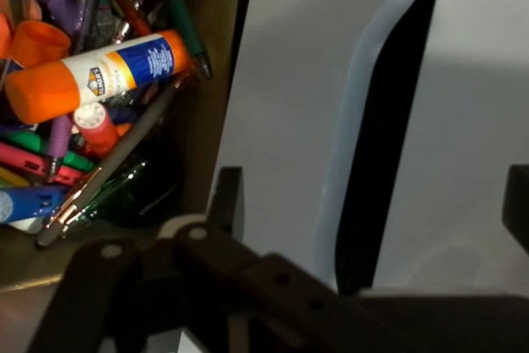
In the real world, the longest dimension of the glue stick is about 10 centimeters.
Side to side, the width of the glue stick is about 3 centimeters.
